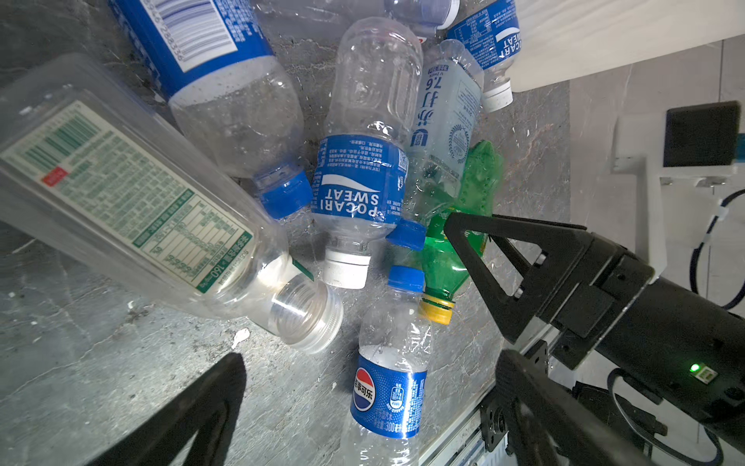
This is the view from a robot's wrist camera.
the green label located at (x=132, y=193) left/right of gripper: Left
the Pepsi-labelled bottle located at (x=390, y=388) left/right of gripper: Right
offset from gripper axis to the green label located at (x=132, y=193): 8.6 cm to the left, 5.3 cm up
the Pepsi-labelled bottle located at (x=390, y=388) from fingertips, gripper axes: 1.4 cm to the right, 9.9 cm down, 5.7 cm forward
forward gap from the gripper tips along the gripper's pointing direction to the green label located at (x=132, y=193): 2.9 cm
